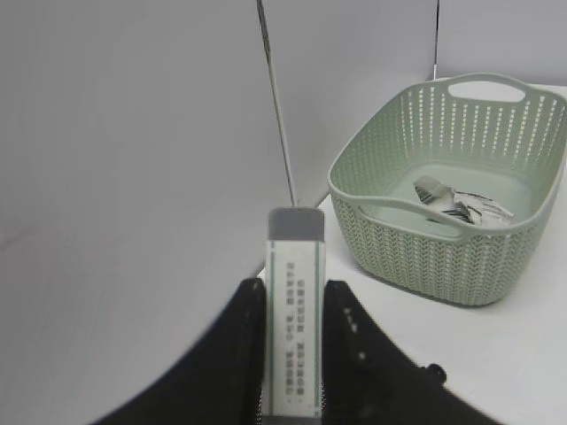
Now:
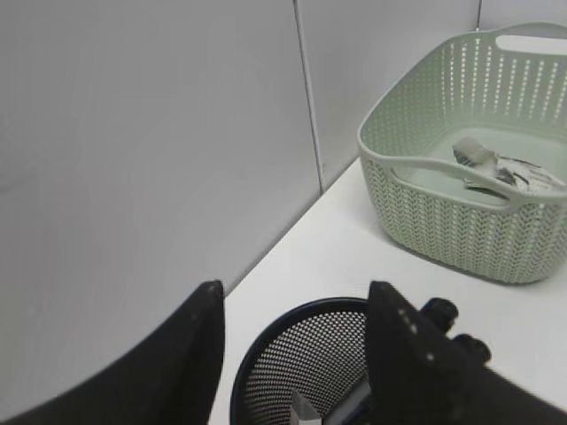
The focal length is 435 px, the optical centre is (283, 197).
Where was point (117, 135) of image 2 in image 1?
[113, 183]
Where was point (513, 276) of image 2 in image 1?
[471, 299]
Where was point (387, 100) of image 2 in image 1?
[354, 143]
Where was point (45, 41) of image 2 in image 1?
[54, 105]
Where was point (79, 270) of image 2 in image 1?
[77, 308]
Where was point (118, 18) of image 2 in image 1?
[116, 82]
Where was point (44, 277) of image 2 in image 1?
[46, 315]
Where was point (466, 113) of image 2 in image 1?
[425, 152]
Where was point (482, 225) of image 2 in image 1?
[440, 254]
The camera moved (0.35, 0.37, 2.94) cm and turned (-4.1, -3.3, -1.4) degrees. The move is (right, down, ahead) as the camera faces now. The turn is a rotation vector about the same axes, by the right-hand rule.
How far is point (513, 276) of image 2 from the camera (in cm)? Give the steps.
Match in image 1: (471, 299)
Lens distortion: small
With the camera's turn undone = (471, 299) rotated by (4.1, 3.3, 1.4) degrees = (496, 274)
Parallax in x = 496 − 513 = -17 px
Pixels from centre = 496 − 283 = 213 px
Depth = (focal length × move right − pixels from centre × move ahead) / parallax = (435 × 0.35 − 213 × 2.94) / (-17) = (152.25 − 626.22) / (-17) = -473.97 / (-17) = 27.9 cm
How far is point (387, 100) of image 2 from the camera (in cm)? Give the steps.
Match in image 1: (354, 143)
Lens distortion: small
With the camera's turn undone = (354, 143) rotated by (4.1, 3.3, 1.4) degrees = (383, 112)
Parallax in y = 112 − 100 = 12 px
Pixels from centre = 112 − 197 = -85 px
Depth = (focal length × move down − pixels from centre × move ahead) / parallax = (435 × 0.37 − (-85) × 2.94) / 12 = (160.95 − (-249.9)) / 12 = 410.85 / 12 = 34.2 cm
